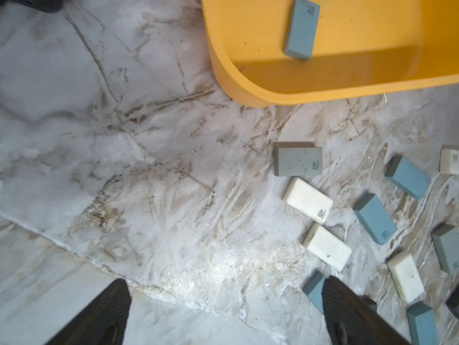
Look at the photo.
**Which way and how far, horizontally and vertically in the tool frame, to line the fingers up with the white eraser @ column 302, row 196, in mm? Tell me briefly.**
Move the gripper 70 mm right and 28 mm down.

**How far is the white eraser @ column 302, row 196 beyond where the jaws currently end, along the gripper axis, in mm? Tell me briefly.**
Looks like 105 mm.

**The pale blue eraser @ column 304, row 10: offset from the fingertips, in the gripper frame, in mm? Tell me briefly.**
You'd move 68 mm right, 112 mm up and 164 mm forward.

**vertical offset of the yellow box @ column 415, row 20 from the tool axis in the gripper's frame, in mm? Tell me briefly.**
The gripper should go 108 mm up.

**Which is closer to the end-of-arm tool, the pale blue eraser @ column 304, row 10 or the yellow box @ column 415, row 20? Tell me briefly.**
Closer one's the pale blue eraser.

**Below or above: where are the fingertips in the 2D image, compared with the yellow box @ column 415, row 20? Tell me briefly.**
The fingertips appear below the yellow box @ column 415, row 20 in the 2D image.

